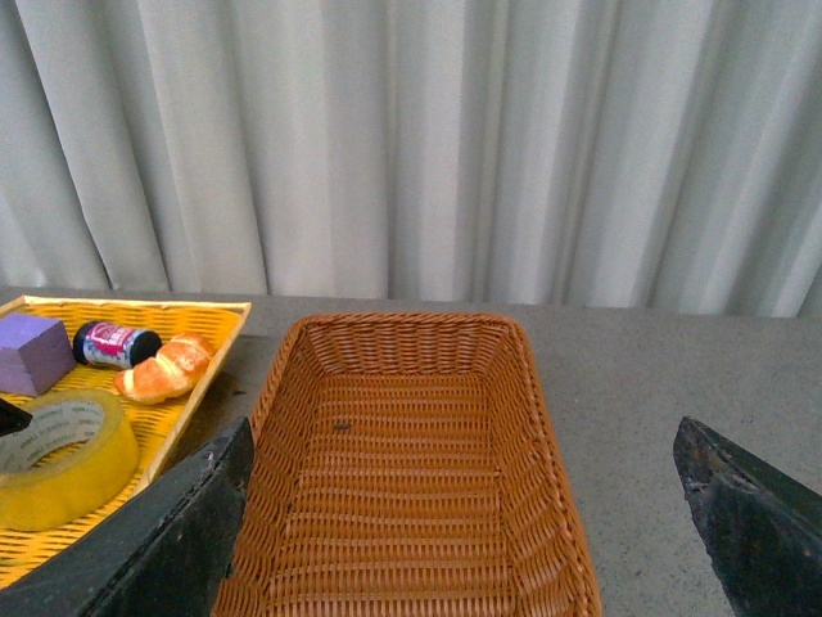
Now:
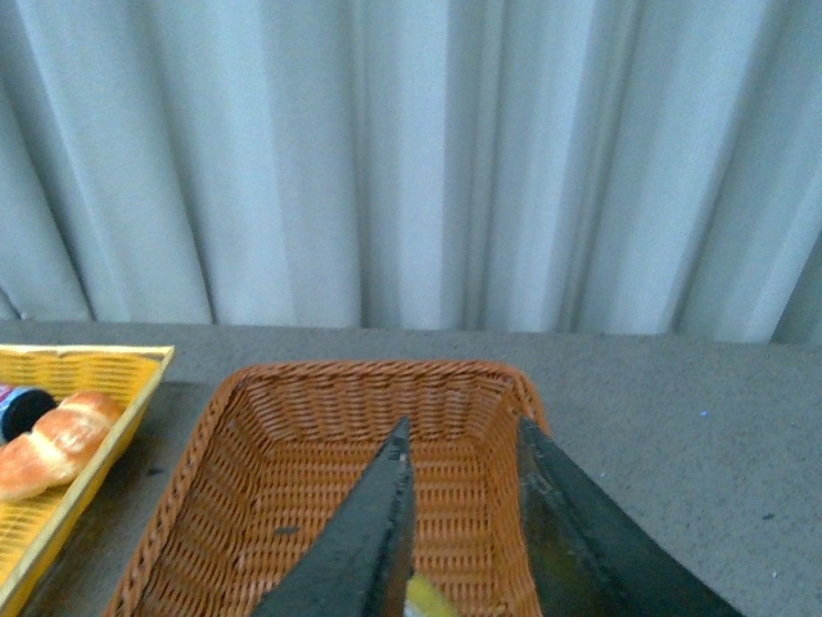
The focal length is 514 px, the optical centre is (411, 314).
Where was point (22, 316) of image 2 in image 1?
[114, 288]
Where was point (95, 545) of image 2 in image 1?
[203, 436]
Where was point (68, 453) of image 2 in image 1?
[184, 370]
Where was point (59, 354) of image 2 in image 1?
[163, 307]
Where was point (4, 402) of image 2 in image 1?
[131, 338]
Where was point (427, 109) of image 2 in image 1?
[445, 124]
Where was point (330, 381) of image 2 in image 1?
[371, 327]
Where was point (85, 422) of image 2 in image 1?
[194, 350]
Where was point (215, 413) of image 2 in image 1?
[289, 344]
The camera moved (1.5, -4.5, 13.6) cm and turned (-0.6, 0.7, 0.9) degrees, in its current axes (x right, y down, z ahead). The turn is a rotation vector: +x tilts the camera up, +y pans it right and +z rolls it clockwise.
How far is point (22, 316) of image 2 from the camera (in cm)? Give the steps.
Match in image 1: (114, 288)
Lens distortion: small
Without the rotation = (114, 288) rotated by (0.6, -0.7, -0.9) degrees = (105, 287)
Parallax in x = 105 - 22 = 83 px
Pixels from centre = 105 - 411 = -306 px
Depth = (focal length * move right - pixels from centre * move ahead) / parallax = (514 * 1.5 - (-306) * 13.6) / 83 = (771 - (-4161.6)) / 83 = 4932.6 / 83 = 59.4 cm
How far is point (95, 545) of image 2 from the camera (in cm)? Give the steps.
Match in image 1: (203, 436)
Lens distortion: small
Without the rotation = (203, 436) rotated by (0.6, -0.7, -0.9) degrees = (198, 434)
Parallax in y = 434 - 545 = -111 px
Pixels from centre = 434 - 314 = 120 px
Depth = (focal length * move down - pixels from centre * move ahead) / parallax = (514 * (-4.5) - 120 * 13.6) / (-111) = (-2313 - 1632) / (-111) = -3945 / (-111) = 35.5 cm
